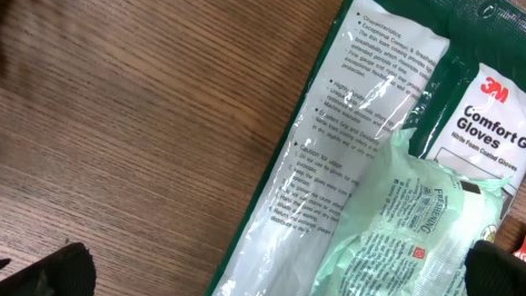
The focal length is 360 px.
Relative to my gripper, is the pale green sachet at x=420, y=211 on the left or the right?
right
Find the depth of the pale green sachet at x=420, y=211. (Unit: mm) Digits only.
149
